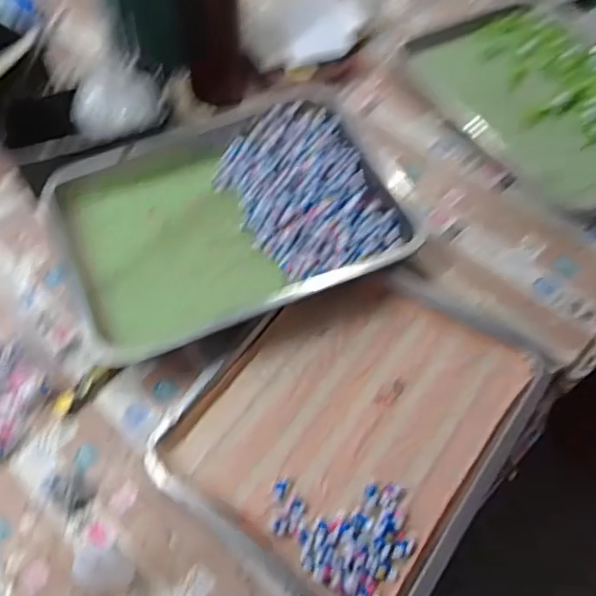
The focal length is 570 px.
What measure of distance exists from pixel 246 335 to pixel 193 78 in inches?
13.71

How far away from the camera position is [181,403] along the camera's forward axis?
1.684ft

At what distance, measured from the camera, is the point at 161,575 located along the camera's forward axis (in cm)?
43.9

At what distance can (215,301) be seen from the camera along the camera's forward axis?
22.81 inches

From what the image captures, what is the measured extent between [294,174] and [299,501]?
344 millimetres

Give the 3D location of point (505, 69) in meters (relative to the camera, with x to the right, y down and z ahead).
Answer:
(0.261, -0.288, 0.789)

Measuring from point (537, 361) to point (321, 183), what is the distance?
0.28 metres

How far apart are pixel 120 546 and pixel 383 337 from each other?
12.39 inches

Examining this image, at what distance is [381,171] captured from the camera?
0.62 meters

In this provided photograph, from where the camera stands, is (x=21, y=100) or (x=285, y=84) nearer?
(x=21, y=100)

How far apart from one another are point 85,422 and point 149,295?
145mm

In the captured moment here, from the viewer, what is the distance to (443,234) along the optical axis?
62.8 cm

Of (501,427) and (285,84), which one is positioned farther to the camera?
(285,84)

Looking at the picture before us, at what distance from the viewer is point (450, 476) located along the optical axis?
1.604ft

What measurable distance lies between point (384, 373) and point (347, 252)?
12.3 centimetres

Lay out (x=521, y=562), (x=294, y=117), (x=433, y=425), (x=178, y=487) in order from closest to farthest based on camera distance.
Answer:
(x=178, y=487) → (x=433, y=425) → (x=294, y=117) → (x=521, y=562)

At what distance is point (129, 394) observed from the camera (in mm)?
527

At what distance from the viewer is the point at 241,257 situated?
59.9 cm

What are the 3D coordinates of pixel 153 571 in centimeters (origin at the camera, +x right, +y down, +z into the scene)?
(-11.9, 22.5, 44.0)

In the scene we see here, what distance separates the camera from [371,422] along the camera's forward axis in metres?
0.53

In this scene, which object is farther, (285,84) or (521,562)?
(521,562)

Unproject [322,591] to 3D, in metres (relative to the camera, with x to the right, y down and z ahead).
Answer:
(0.019, 0.226, 0.423)

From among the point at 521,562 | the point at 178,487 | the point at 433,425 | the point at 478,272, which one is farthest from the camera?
the point at 521,562
